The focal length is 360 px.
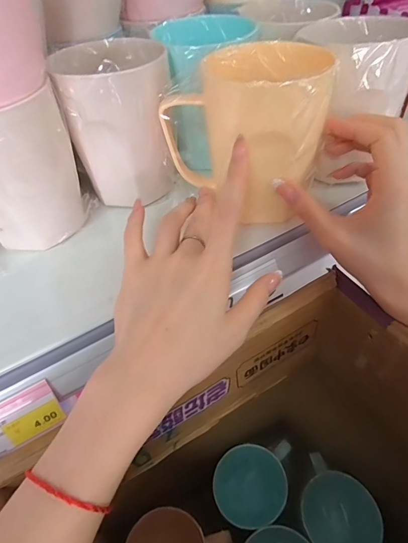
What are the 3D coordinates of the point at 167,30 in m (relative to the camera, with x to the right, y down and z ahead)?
(-0.035, -0.227, 0.344)

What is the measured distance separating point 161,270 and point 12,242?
151 millimetres

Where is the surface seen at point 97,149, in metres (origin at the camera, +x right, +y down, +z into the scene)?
(-0.087, -0.099, 0.296)

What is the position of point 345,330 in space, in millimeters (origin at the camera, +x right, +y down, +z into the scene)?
(126, 52, 323)

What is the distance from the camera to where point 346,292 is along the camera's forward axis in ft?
0.994

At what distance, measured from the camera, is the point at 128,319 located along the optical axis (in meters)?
0.217

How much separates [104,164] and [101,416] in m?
0.206

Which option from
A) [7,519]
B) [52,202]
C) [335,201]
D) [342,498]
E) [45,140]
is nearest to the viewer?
[7,519]

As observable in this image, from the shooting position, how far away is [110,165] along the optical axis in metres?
0.307

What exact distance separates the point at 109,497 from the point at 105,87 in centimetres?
26.0

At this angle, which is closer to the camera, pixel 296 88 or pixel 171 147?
pixel 296 88

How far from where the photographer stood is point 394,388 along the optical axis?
0.304 metres

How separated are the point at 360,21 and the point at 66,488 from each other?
0.411 m

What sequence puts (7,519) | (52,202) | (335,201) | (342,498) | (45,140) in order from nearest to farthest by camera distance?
(7,519) → (45,140) → (52,202) → (335,201) → (342,498)

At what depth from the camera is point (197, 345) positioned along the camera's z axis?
0.206 meters

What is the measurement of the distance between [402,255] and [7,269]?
300 mm

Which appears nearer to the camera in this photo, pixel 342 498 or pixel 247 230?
pixel 247 230

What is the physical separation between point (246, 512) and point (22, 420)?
39.5cm

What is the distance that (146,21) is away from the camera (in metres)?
0.355

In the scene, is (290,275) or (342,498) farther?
(342,498)

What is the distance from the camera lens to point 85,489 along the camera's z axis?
0.563 feet

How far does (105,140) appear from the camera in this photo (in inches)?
11.35

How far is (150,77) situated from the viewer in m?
0.273
